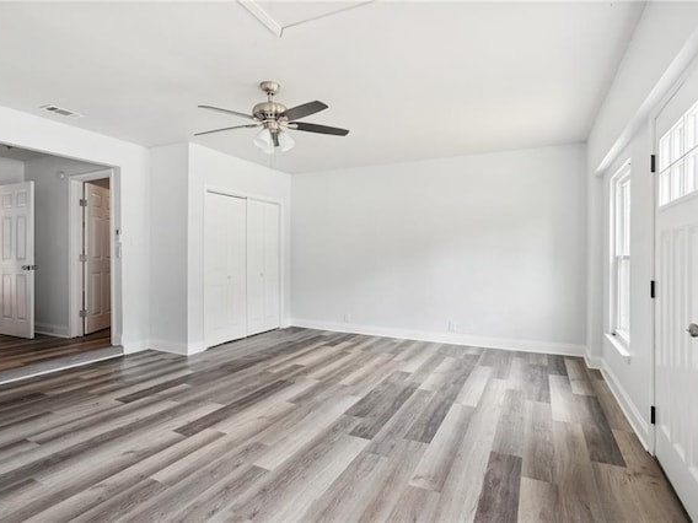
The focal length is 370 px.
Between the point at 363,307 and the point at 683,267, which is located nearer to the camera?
the point at 683,267

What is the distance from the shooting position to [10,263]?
526cm

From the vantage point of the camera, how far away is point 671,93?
6.37ft

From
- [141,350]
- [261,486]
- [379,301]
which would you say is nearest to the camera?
[261,486]

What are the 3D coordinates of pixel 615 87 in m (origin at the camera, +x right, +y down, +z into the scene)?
(2.07, -1.35, 2.86)

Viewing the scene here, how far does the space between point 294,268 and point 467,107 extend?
394 cm

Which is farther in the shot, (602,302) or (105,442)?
(602,302)

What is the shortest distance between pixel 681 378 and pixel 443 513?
1365 millimetres

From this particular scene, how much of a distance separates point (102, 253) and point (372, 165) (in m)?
4.46

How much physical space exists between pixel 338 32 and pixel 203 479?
274 cm

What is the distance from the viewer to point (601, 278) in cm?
401

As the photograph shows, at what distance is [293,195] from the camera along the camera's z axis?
6.45m

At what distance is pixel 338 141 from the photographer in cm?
454

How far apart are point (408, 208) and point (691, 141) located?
151 inches

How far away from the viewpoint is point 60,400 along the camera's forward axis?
10.4ft

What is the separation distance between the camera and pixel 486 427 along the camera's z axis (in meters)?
2.67

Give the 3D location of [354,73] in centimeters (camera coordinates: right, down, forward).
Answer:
(4, -144, 284)

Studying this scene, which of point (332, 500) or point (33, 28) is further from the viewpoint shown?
point (33, 28)

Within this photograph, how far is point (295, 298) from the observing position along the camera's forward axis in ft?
21.1

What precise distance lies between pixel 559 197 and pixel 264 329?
4.63 metres

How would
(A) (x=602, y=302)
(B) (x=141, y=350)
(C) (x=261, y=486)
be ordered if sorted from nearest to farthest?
1. (C) (x=261, y=486)
2. (A) (x=602, y=302)
3. (B) (x=141, y=350)

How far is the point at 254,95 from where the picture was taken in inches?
126

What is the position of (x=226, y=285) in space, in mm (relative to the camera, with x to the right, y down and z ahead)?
(-1730, 338, 5288)
